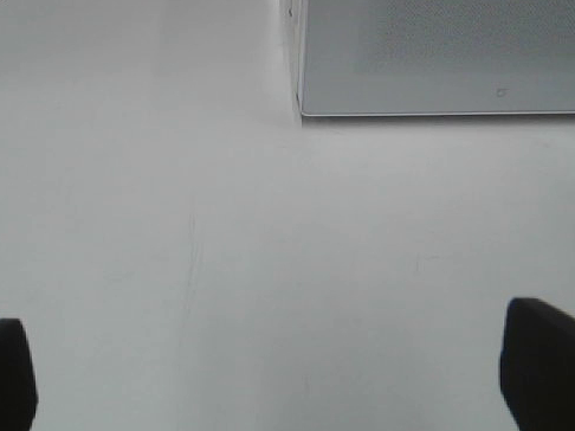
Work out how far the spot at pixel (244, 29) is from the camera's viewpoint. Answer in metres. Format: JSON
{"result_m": 0.651}
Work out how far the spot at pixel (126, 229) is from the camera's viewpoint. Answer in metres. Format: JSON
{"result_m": 0.468}
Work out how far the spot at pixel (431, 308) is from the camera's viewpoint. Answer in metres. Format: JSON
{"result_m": 0.427}
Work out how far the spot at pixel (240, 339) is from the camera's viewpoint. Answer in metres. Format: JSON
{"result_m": 0.409}
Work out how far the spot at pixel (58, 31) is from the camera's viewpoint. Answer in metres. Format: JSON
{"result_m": 0.644}
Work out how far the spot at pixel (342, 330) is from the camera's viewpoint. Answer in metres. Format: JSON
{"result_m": 0.414}
